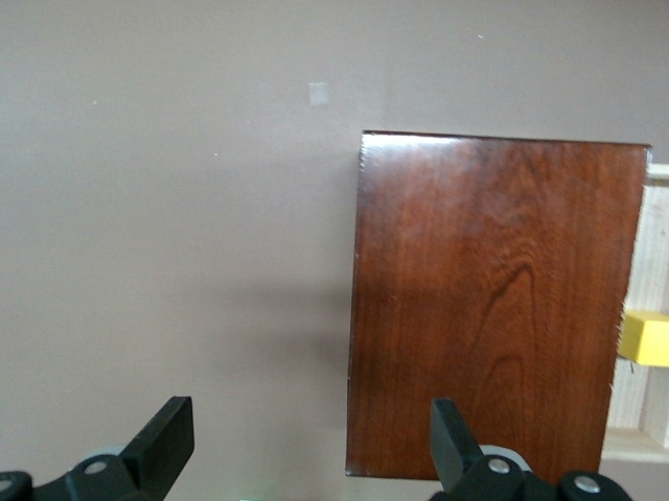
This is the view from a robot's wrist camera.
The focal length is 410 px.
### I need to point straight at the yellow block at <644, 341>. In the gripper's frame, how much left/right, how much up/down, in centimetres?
Shift 33.1 cm right and 5.1 cm down.

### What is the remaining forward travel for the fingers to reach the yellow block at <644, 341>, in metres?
It's 0.254 m.

